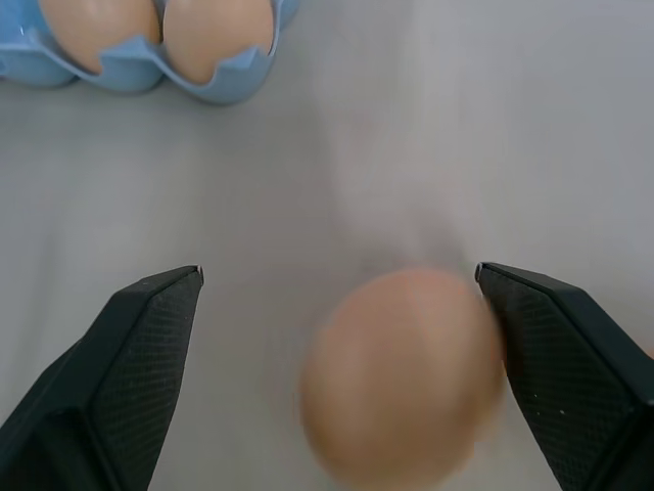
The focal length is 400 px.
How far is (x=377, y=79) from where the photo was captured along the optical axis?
0.488 ft

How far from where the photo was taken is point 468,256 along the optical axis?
11.5 centimetres

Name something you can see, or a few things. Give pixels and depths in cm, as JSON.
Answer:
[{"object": "loose egg", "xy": [398, 372], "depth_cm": 7.4}]

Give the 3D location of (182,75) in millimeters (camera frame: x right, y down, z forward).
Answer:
(-45, -55, 131)

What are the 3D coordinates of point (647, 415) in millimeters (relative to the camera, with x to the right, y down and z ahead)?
(44, 23, 54)

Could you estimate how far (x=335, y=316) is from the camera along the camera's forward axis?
0.085 m

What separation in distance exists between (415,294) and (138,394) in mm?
53

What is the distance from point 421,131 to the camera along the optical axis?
13.7 centimetres

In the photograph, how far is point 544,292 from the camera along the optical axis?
2.92 inches

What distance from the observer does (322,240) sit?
0.122 meters

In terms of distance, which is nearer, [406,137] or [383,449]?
[383,449]

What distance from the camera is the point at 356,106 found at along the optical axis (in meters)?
0.144

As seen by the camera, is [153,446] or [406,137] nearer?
[153,446]

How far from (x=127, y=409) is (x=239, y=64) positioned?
0.345 feet

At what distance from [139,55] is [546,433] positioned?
0.150m

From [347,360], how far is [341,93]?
0.106 m

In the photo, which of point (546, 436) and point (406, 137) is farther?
point (406, 137)

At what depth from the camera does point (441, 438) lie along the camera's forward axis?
77mm
